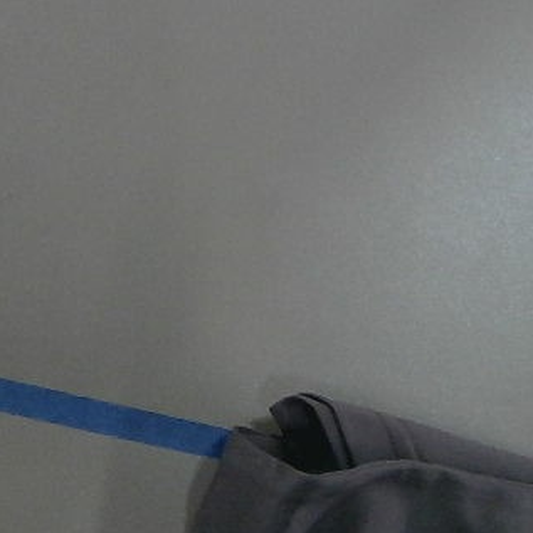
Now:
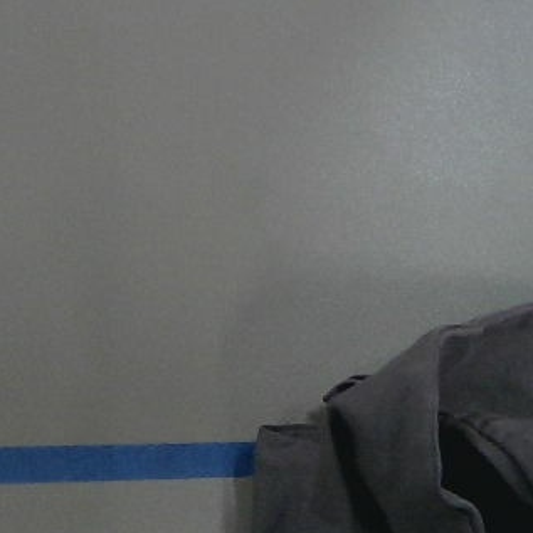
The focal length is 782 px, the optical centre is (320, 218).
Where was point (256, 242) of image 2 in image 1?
[258, 255]
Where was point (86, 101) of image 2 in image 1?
[139, 103]
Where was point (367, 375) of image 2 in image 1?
[330, 394]
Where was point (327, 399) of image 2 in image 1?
[289, 406]
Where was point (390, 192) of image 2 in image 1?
[388, 238]
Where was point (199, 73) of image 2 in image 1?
[242, 99]
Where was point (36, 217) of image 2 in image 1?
[72, 192]
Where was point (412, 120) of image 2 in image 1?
[422, 179]
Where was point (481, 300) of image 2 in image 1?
[449, 351]
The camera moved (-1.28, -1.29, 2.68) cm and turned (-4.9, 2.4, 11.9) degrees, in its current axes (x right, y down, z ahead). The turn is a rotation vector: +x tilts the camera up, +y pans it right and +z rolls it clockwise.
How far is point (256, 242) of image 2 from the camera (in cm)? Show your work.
Match in image 1: (258, 255)
Lens distortion: small
Corrected for the turn = (258, 255) rotated by (4.9, -2.4, -11.9) degrees = (227, 204)
Shift in y = 204 - 242 = -38 px
Pixels from centre = 204 - 218 = -14 px
Depth = (focal length * move down - pixels from centre * move ahead) / shift = (782 * (-1.29) - (-14) * 2.68) / (-38) = (-1008.78 - (-37.52)) / (-38) = -971.26 / (-38) = 25.6 cm
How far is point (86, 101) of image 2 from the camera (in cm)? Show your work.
Match in image 1: (139, 103)
Lens distortion: small
Corrected for the turn = (139, 103) rotated by (4.9, -2.4, -11.9) degrees = (74, 77)
Shift in y = 77 - 101 = -24 px
Pixels from centre = 77 - 218 = -141 px
Depth = (focal length * move down - pixels from centre * move ahead) / shift = (782 * (-1.29) - (-141) * 2.68) / (-24) = (-1008.78 - (-377.88)) / (-24) = -630.9 / (-24) = 26.3 cm
